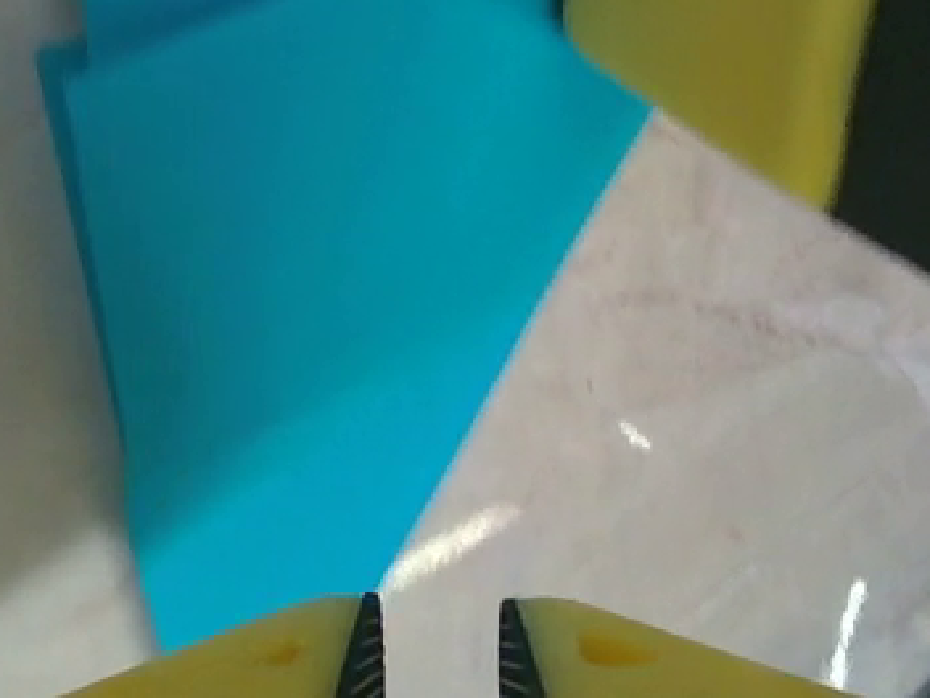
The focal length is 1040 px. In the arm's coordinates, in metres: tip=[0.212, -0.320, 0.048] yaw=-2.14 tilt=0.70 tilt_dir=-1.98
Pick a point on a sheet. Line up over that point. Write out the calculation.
Sheet: pixel (315, 231)
Going straight down, the gripper lands at: (265, 507)
Error right in the picture: about 0.008 m
Error up in the picture: about 0.031 m
Picture right, in the arm's axes = (cos(yaw), sin(yaw)) = (cos(-2.14), sin(-2.14)) = (-0.539, -0.842)
Picture up, in the arm's axes = (-sin(yaw), cos(yaw)) = (0.842, -0.539)
Move = error right * picture right + error up * picture up = 0.008 * (-0.539, -0.842) + 0.031 * (0.842, -0.539) = (0.022, -0.023) m
New position = tip + move = (0.212, -0.320) + (0.022, -0.023) = (0.234, -0.343) m
Length of the move = sqrt(0.022^2 + (-0.023)^2) = 0.032 m
Lined up before moving (within 0.02 m)? 0.032 >= 0.02, so no
